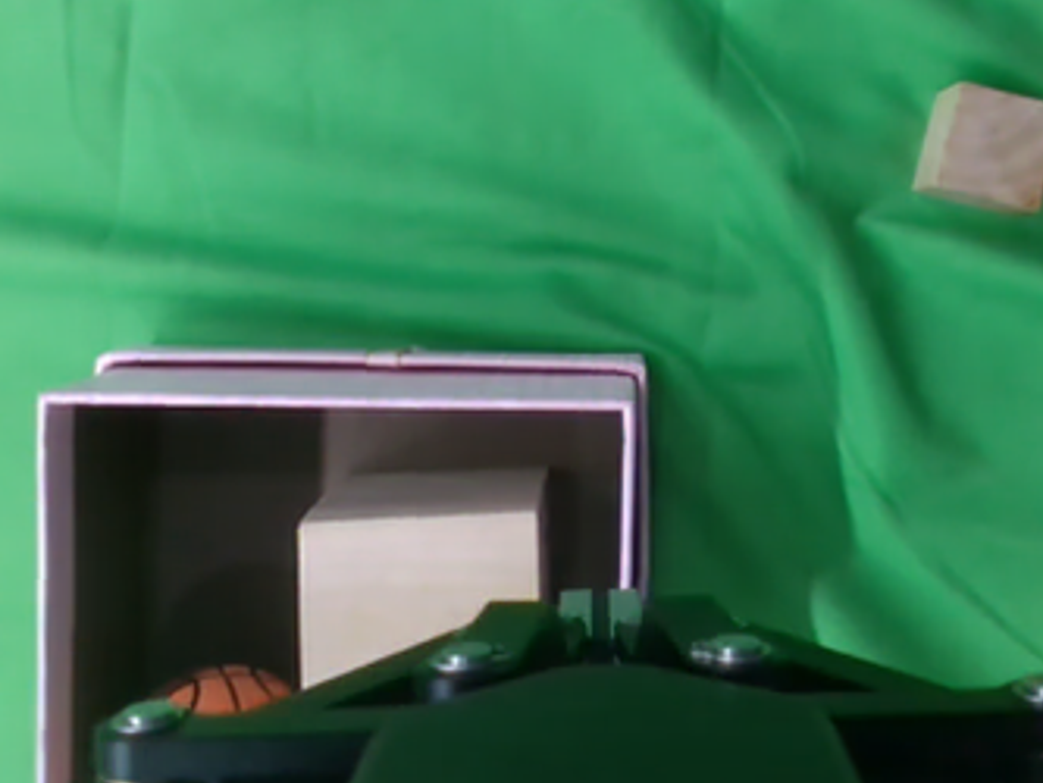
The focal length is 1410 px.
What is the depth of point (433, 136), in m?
0.424
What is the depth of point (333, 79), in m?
0.424
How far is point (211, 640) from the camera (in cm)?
41.9
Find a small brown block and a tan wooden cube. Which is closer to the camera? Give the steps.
Small brown block: at (997, 129), depth: about 39.9 cm
Tan wooden cube: at (418, 540), depth: about 35.9 cm
Depths: 35.9 < 39.9
Answer: tan wooden cube
